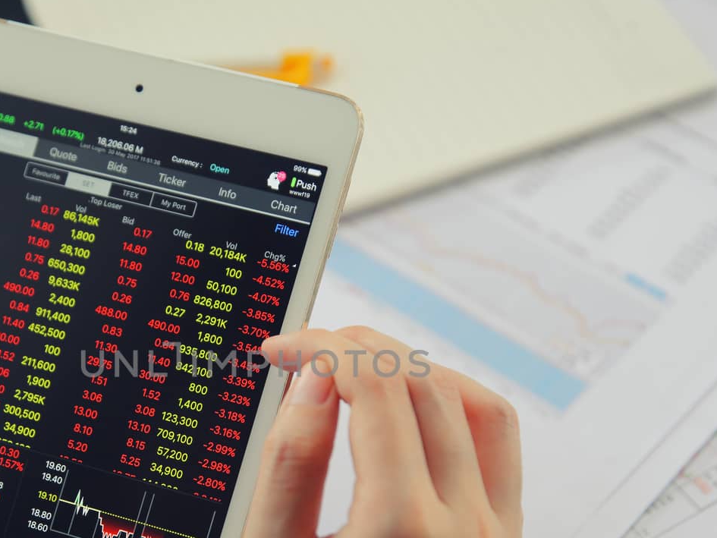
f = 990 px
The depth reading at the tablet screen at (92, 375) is 0.273 meters.
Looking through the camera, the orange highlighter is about 0.367 meters away.
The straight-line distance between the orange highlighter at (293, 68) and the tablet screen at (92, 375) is 0.158 meters.
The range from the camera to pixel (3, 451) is 0.274 meters.
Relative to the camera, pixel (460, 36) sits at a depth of 0.377 meters.
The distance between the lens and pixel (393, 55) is 0.374 meters.
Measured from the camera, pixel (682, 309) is 0.342 meters away.
